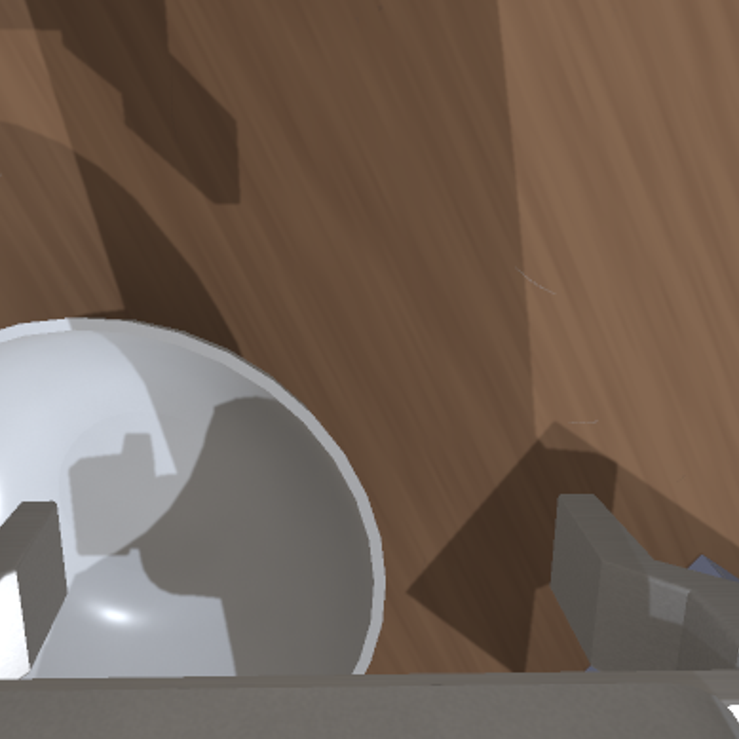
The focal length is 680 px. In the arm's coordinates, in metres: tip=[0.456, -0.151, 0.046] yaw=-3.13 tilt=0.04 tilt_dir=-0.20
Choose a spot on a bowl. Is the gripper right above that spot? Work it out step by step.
Bowl: at (141, 492)
Spot straight below the gripper: (312, 441)
Offset right in the picture ≈ -0.056 m
Offset up in the picture ≈ -0.030 m
Picture right, in the arm's axes = (cos(yaw), sin(yaw)) = (cos(-3.13), sin(-3.13)) = (-1.000, -0.012)
Picture up, in the arm's axes = (-sin(yaw), cos(yaw)) = (0.012, -1.000)
Move = offset right × picture right + offset up × picture up = -0.056 × (-1.000, -0.012) + (-0.030) × (0.012, -1.000) = (0.056, 0.031) m
Goal = tip + move = (0.456, -0.151) + (0.056, 0.031) = (0.512, -0.120) m
Length of the move = √(0.056² + 0.031²) = 0.064 m
Lined up (within 0.02 m)? 0.064 ≥ 0.02, so no
